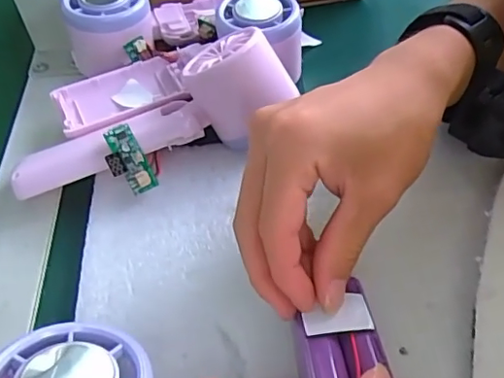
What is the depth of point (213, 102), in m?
0.29
